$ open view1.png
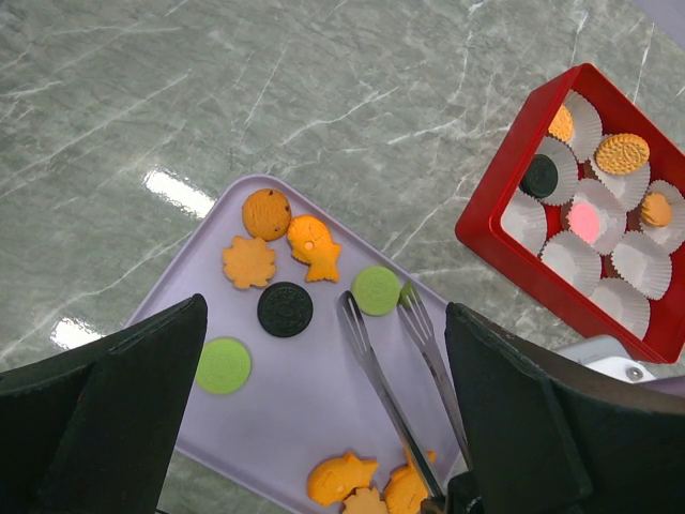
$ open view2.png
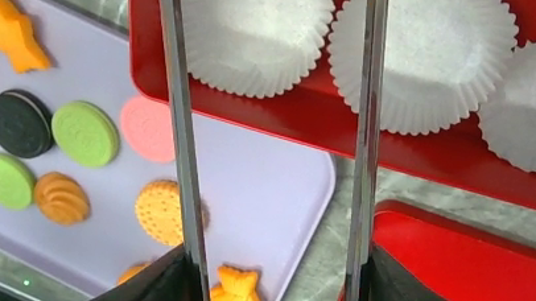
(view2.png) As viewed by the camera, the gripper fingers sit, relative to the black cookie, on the right.
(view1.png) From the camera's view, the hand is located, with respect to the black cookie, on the left.
